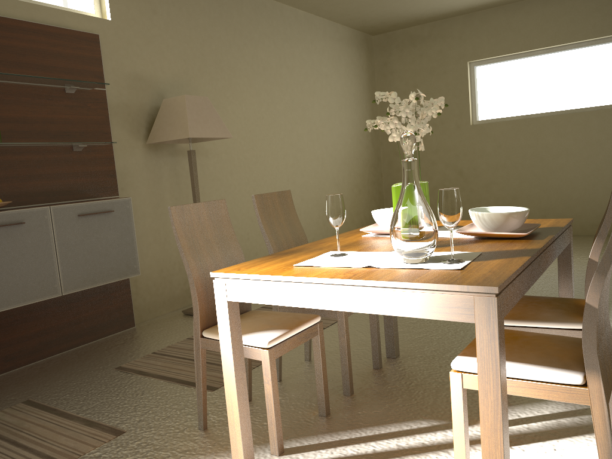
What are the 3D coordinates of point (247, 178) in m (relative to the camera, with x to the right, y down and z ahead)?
(-0.60, -0.52, 5.43)

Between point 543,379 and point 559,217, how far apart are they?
5.84m

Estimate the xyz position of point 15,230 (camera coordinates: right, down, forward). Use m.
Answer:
(-1.70, 0.01, 3.10)

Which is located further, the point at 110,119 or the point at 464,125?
the point at 464,125

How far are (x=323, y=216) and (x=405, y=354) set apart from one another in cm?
366

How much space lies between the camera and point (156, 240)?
445cm

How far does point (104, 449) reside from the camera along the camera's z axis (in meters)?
2.29

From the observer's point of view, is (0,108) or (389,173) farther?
(389,173)

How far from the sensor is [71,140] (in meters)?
3.77

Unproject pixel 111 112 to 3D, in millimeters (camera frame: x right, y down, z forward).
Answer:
(-1502, -907, 4093)

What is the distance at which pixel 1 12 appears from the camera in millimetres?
3416

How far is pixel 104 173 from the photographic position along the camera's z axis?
399 centimetres

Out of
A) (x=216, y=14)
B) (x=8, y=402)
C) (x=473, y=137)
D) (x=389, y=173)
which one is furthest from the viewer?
(x=389, y=173)

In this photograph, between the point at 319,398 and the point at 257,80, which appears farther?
the point at 257,80

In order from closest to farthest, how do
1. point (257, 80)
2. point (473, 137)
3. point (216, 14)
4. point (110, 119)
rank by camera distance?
point (110, 119)
point (216, 14)
point (257, 80)
point (473, 137)

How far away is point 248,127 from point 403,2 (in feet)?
8.32

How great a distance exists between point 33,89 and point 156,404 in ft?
7.45

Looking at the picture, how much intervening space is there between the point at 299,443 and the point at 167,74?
3.44m

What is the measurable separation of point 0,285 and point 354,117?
17.3 ft

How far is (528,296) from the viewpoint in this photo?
2.36 m

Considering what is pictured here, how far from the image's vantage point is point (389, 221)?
2.42 m

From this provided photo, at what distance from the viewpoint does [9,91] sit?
341cm

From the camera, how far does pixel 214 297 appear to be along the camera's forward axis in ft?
7.76
